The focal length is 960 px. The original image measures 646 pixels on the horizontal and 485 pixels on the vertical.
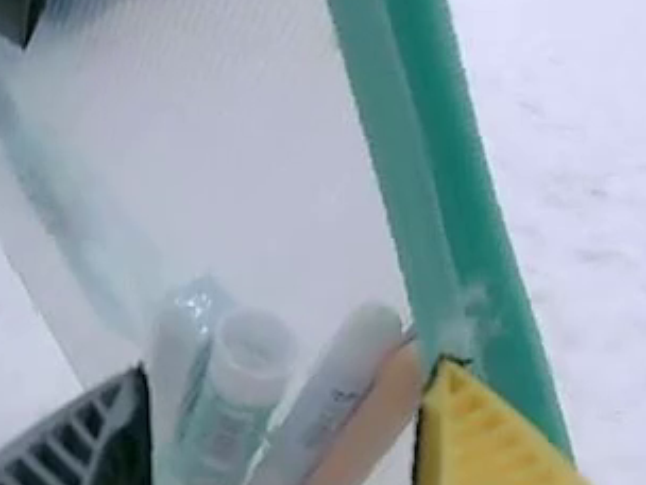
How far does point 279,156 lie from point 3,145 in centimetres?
8.4

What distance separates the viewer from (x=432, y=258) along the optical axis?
0.519 feet

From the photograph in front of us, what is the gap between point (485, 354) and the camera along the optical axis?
6.45 inches

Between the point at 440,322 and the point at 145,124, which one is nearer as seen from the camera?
the point at 440,322

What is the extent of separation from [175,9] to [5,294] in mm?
283

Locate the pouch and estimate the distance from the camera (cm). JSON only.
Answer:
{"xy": [185, 120], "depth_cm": 19.2}

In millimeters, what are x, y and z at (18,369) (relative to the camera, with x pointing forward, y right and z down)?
(391, -127, 53)

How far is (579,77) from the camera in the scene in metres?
0.459

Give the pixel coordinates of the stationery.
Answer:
(264, 417)

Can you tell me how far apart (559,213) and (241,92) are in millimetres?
246

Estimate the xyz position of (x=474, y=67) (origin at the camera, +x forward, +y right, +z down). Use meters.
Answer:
(0.481, 0.074, -0.087)

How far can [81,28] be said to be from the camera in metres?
0.190

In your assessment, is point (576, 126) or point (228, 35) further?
point (576, 126)

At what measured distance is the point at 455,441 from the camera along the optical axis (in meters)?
0.120

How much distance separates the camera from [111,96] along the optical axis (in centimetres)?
19.8

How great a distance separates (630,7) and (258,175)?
14.14 inches

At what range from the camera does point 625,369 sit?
0.341 metres

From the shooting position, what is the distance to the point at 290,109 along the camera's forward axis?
175 mm

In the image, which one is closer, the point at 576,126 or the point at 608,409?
the point at 608,409
